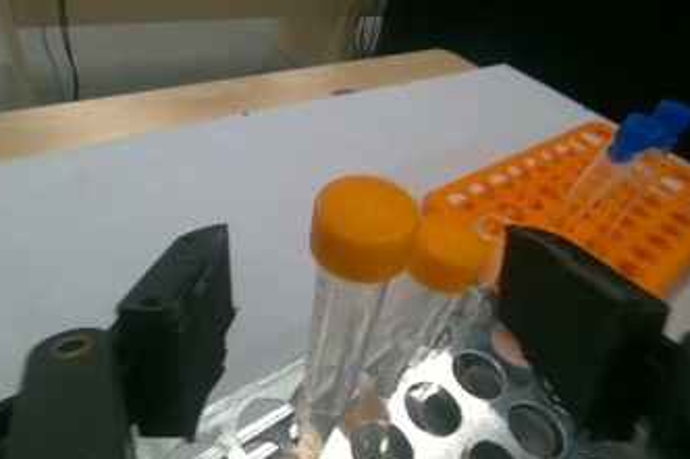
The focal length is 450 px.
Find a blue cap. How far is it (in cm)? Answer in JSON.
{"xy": [639, 131], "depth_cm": 20.2}
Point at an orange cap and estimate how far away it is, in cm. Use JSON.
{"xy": [449, 254], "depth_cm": 11.4}
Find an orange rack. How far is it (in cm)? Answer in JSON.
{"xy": [516, 187], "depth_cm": 29.3}
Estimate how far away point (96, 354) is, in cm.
6.5
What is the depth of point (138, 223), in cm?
28.3
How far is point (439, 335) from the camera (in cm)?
16.4
